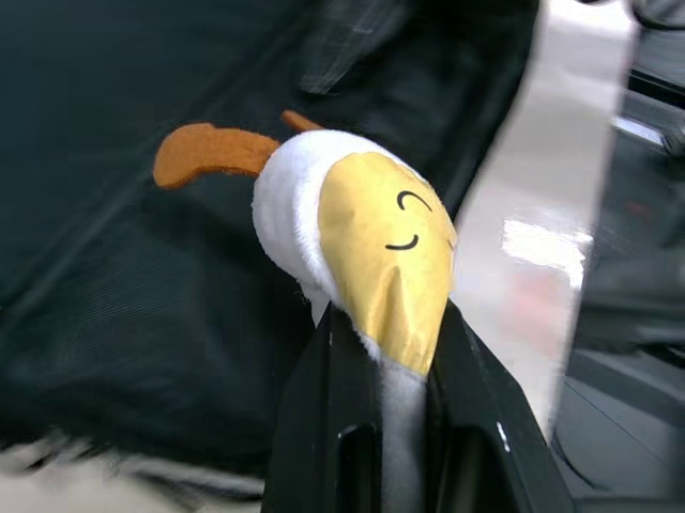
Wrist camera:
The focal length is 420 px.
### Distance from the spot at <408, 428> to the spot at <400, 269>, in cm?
~2.4 centimetres

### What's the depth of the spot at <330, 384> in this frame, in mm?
~61 millimetres

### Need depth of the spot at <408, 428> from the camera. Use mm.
~63 millimetres

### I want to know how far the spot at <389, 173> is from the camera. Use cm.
~7.7 centimetres

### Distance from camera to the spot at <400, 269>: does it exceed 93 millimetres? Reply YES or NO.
NO

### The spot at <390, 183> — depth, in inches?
~2.9 inches

